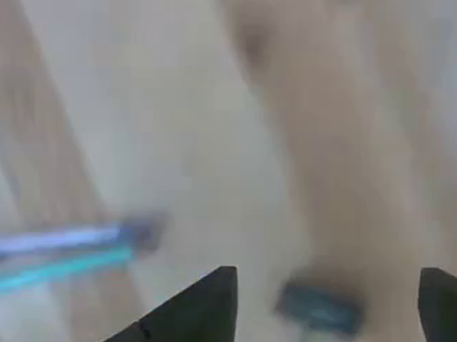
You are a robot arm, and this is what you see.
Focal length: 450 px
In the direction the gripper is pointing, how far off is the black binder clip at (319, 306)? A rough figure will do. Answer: Approx. 6 cm
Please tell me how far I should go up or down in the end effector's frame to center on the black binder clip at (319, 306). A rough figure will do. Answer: Down 5 cm
